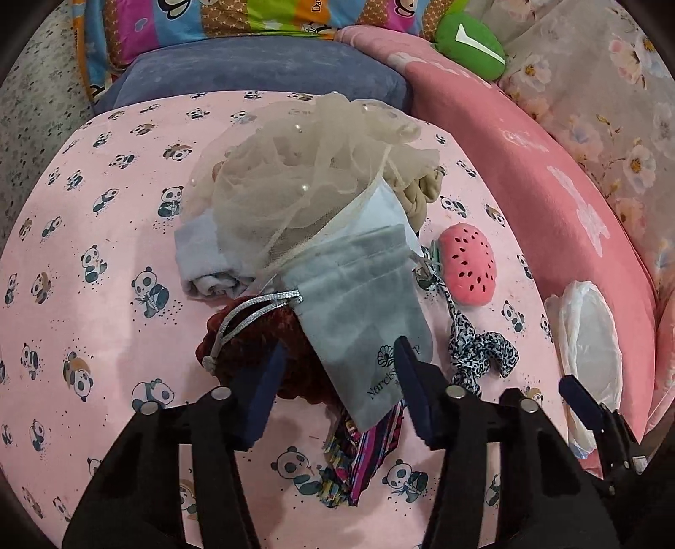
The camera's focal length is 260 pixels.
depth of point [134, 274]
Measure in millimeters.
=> 147 millimeters.
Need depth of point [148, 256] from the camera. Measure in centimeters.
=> 15.6 centimeters.
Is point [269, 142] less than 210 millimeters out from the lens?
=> Yes.
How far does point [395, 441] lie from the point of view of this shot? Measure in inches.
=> 5.1 inches.
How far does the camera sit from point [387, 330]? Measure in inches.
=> 5.5 inches.
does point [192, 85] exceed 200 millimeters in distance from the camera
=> Yes.
